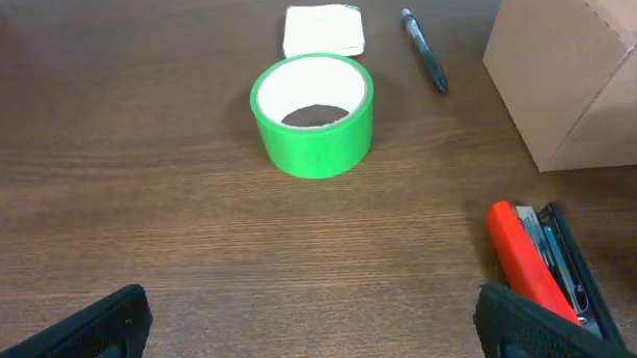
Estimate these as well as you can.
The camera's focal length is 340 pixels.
- Estimate how far from the lens the surface at (509, 143) is. I need it in cm.
- Roughly 26.0 cm.
- depth from camera for the surface at (256, 227)
I need it in cm.
- Roughly 24.0 cm.
- Can you tell if the surface at (412, 75) is closer to the camera than the surface at (237, 14)?
- Yes.
- The surface at (246, 85) — depth in cm?
- Roughly 33.4 cm.
- I want to know how far the surface at (509, 143) is from the surface at (237, 14). I need it in cm.
- Roughly 34.5 cm.
